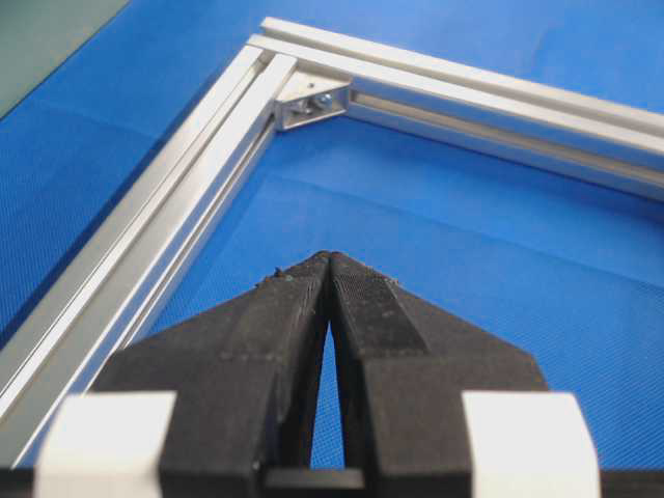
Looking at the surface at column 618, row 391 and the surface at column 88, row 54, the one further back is the surface at column 88, row 54.
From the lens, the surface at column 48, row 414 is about 20.5 cm away.
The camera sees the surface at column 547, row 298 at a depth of 28.1 cm.
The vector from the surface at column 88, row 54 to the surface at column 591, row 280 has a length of 29.4 cm.
